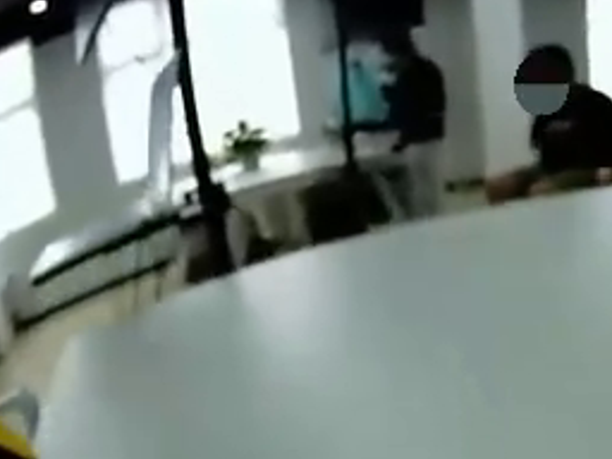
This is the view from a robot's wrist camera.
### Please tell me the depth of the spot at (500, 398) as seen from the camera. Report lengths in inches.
It's roughly 12.0 inches from the lens.

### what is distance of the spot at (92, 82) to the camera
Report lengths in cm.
Roughly 396.7 centimeters from the viewpoint.

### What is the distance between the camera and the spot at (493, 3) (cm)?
The spot at (493, 3) sits about 378.9 centimeters away.

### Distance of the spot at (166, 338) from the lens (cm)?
It's about 57.7 centimeters away.

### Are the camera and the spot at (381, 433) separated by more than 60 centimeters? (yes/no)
no

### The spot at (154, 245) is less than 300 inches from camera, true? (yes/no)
yes

